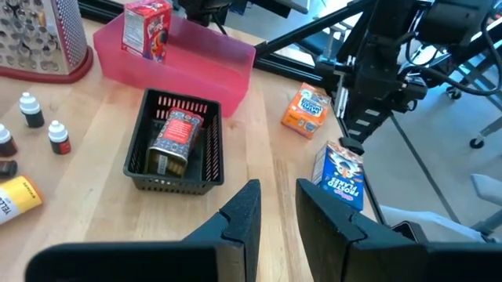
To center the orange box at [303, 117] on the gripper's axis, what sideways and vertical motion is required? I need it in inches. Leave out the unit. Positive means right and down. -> (3.3, 2.5)
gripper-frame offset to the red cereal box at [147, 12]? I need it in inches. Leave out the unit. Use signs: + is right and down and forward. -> (-6.6, -4.3, 12.6)
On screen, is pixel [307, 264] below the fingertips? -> yes
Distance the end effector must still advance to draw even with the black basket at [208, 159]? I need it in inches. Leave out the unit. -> 9.4
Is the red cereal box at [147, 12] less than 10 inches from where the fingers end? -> no
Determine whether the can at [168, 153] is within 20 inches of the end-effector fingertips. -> yes
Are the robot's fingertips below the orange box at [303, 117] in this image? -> yes
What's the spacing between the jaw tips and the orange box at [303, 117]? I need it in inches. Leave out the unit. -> 15.3
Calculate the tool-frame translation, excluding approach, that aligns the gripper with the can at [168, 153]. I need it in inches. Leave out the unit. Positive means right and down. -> (-4.3, 2.1)
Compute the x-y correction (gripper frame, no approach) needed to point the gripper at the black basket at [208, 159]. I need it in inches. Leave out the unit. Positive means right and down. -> (-3.0, 3.6)
